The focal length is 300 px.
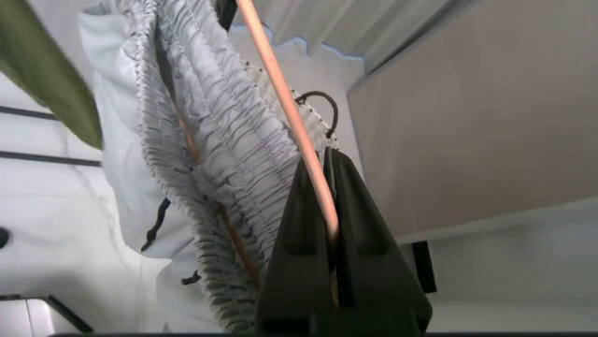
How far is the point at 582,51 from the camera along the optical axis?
82.0 centimetres

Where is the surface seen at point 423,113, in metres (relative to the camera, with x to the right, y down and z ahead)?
(0.536, -0.223, 1.256)

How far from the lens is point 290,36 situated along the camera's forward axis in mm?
1466

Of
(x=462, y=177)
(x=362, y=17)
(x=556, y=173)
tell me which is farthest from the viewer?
(x=362, y=17)

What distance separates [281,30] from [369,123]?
2.028 feet

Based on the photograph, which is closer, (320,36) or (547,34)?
(547,34)

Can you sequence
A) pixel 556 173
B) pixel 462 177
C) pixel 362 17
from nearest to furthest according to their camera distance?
pixel 556 173, pixel 462 177, pixel 362 17

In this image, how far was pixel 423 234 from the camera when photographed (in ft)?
3.99

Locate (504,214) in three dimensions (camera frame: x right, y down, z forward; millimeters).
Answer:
(676, 155, 964)

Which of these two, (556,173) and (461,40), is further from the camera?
(461,40)

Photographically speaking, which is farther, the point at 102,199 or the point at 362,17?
the point at 362,17

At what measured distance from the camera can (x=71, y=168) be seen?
955 millimetres

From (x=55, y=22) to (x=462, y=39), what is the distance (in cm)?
149.5

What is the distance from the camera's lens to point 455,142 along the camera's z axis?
44.24 inches

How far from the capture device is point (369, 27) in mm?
1500

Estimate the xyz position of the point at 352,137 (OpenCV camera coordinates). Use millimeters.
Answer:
(300, -158, 1589)

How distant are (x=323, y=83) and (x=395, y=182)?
2.116ft

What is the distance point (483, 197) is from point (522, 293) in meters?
0.36

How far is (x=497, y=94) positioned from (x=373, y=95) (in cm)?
60.8

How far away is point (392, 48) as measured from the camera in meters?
1.59

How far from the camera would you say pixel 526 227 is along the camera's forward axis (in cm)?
100.9

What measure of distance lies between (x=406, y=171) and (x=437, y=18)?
710 millimetres

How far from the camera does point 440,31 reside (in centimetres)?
121.6
